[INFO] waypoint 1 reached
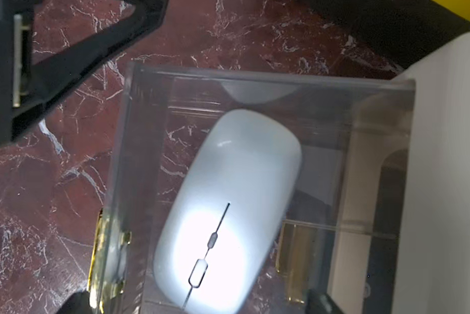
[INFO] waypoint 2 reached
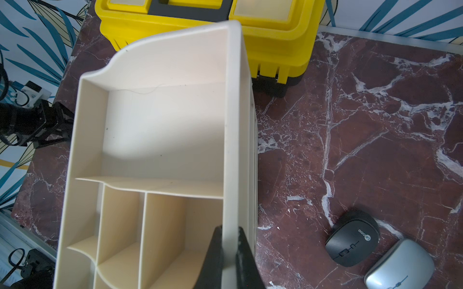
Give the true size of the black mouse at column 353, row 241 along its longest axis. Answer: 4.0 inches.
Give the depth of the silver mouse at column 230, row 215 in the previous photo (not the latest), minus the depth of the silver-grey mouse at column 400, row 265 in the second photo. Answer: -3.6 inches.
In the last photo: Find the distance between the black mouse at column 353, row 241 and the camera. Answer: 11.2 inches.
